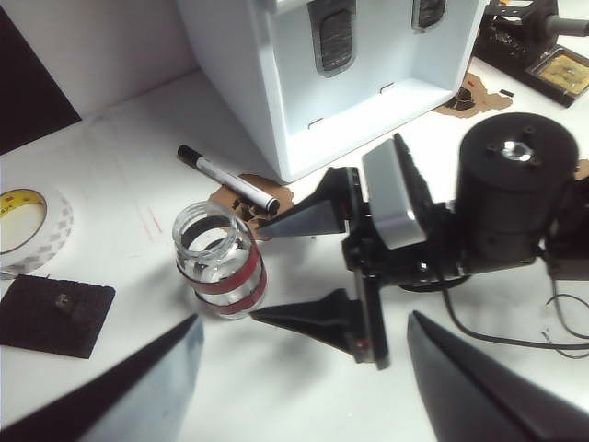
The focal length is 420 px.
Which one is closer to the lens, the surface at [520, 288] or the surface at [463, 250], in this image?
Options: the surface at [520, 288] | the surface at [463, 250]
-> the surface at [463, 250]
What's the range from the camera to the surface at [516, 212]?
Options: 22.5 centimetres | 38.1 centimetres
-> 22.5 centimetres
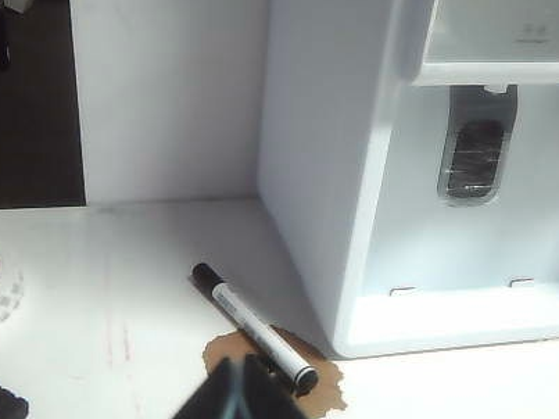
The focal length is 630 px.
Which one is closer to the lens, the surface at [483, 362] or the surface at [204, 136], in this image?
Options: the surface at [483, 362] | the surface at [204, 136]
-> the surface at [483, 362]
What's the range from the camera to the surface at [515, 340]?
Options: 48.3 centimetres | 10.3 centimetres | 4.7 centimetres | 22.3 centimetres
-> 48.3 centimetres
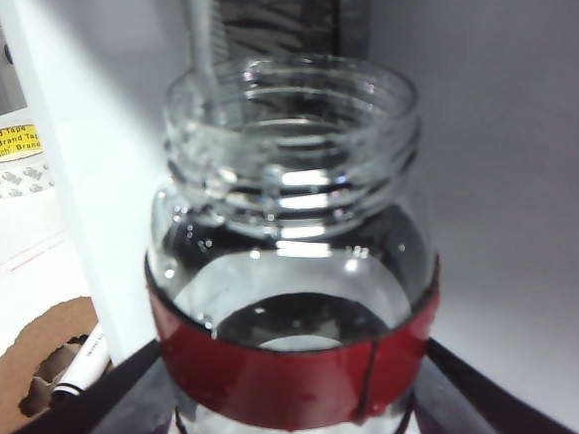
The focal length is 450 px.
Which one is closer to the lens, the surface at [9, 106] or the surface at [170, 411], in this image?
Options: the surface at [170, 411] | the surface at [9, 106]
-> the surface at [170, 411]
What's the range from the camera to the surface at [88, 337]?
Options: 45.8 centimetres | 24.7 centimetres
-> 24.7 centimetres
